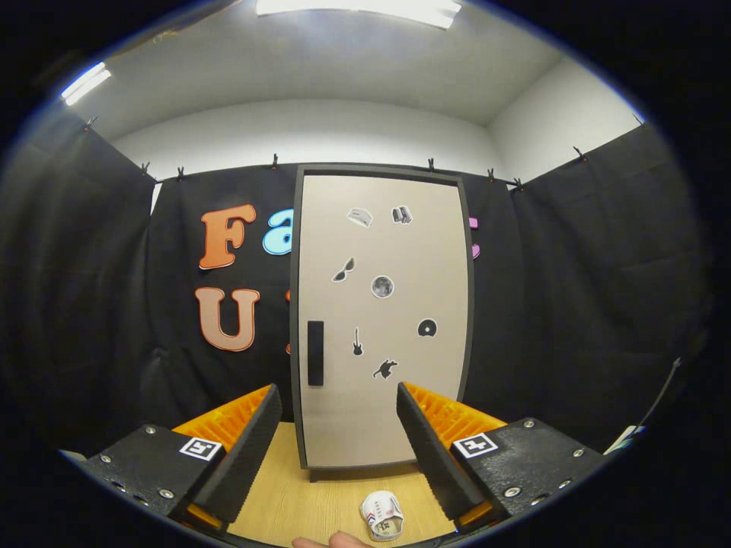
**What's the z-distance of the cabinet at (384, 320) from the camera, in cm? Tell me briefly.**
Roughly 45.0 cm from the viewpoint.

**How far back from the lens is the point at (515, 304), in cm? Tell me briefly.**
Roughly 107.9 cm.

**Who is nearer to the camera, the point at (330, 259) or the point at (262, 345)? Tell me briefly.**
The point at (330, 259) is nearer the lens.

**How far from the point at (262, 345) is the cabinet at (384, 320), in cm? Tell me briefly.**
Close to 66.3 cm.

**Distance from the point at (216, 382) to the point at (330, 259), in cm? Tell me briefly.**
Straight line: 90.4 cm.

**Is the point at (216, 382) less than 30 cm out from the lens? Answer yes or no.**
no

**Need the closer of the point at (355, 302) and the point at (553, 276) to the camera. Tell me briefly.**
Going with the point at (355, 302).

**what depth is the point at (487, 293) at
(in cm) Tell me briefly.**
About 107.6 cm.

